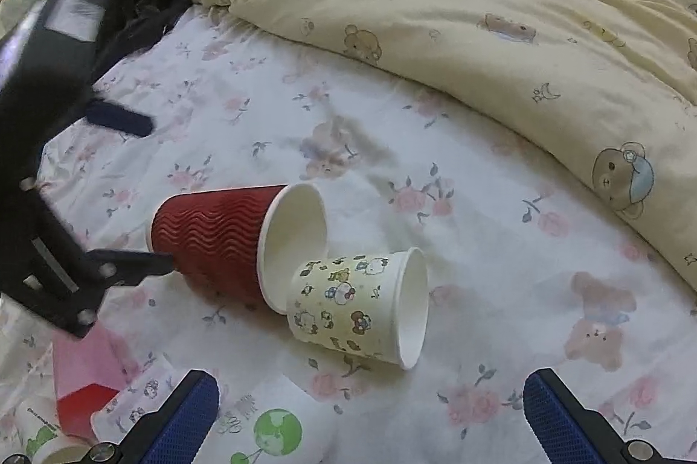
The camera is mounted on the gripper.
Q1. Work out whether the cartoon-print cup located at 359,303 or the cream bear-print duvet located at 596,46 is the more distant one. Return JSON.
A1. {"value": "cream bear-print duvet"}

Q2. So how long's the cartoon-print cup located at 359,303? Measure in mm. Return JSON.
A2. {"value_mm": 87}

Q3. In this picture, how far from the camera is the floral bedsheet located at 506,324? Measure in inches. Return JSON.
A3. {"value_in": 9}

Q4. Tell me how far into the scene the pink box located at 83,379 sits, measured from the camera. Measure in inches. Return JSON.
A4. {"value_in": 7}

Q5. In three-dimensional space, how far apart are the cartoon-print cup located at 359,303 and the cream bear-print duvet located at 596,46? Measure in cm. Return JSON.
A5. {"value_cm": 33}

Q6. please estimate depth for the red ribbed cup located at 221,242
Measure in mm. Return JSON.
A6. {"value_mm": 213}

